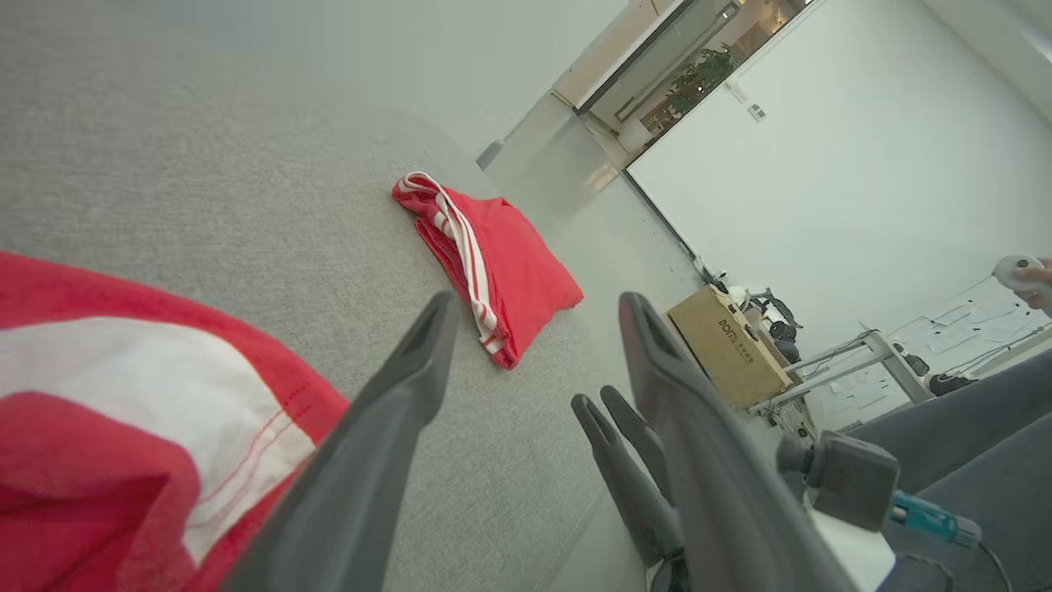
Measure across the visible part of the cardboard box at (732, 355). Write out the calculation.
Real span ≈ 56.1 cm
Opposite edges: (691, 297), (764, 399)
Span in pixels = √((764 - 691)² + (399 - 297)²) = 125 px
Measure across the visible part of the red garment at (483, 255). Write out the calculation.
Real span ≈ 17.2 cm
Opposite edges: (419, 172), (541, 329)
Span in pixels = √((541 - 419)² + (329 - 172)²) = 199 px
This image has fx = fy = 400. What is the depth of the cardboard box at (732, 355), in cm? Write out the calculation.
Depth = focal length · real span / span in pixels = 400 · 56.1 / 125 = 179.5 cm
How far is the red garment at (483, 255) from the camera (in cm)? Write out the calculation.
Depth = focal length · real span / span in pixels = 400 · 17.2 / 199 = 34.6 cm
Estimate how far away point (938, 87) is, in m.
2.945
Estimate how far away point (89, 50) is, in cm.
21.4
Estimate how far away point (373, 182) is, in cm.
33.9
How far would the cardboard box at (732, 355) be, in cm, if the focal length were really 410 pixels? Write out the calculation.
Depth = focal length · real span / span in pixels = 410 · 56.1 / 125 = 184.0 cm
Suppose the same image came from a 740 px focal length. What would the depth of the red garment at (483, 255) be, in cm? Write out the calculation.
Depth = focal length · real span / span in pixels = 740 · 17.2 / 199 = 64.0 cm
